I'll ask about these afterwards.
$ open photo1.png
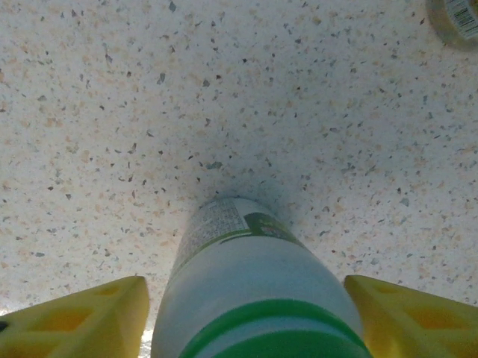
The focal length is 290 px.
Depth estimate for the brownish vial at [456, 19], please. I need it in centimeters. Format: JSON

{"result_cm": 13.2}

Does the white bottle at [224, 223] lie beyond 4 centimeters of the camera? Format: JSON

{"result": true}

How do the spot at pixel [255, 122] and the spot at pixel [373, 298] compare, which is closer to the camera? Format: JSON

{"result": "spot at pixel [373, 298]"}

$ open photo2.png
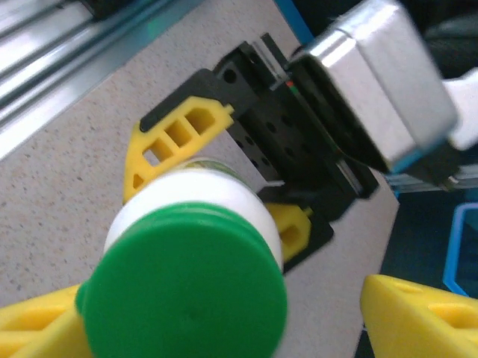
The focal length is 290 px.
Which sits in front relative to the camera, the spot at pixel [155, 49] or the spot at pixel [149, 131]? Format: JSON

{"result": "spot at pixel [149, 131]"}

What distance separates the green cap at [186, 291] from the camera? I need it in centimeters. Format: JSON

{"result_cm": 5.5}

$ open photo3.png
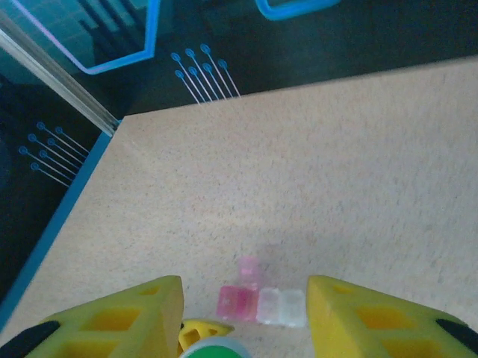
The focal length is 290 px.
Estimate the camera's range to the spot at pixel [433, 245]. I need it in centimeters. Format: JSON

{"result_cm": 33.4}

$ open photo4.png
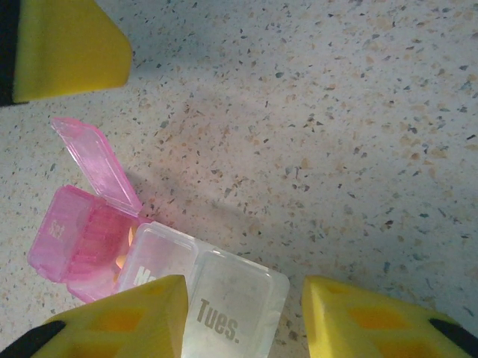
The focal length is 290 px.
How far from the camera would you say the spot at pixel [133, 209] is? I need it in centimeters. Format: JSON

{"result_cm": 13.3}

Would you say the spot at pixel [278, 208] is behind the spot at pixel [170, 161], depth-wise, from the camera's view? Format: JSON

{"result": false}

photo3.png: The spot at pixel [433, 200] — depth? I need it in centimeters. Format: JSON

{"result_cm": 35.9}

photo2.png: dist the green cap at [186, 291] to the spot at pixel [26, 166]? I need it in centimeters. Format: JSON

{"result_cm": 33.1}

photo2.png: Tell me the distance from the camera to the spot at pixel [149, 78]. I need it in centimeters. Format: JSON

{"result_cm": 40.0}

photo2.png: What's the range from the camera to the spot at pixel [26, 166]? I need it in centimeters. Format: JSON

{"result_cm": 30.4}

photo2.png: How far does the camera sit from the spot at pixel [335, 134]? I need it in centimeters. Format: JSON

{"result_cm": 11.6}

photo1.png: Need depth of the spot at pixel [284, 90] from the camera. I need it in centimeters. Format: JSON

{"result_cm": 14.0}

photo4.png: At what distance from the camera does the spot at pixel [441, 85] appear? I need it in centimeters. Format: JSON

{"result_cm": 10.2}

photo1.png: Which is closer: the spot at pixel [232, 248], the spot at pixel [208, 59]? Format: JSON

{"result": "spot at pixel [232, 248]"}

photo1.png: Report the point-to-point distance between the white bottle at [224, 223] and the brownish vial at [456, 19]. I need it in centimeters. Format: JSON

{"result_cm": 14.1}

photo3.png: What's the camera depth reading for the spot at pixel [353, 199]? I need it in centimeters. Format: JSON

{"result_cm": 40.4}

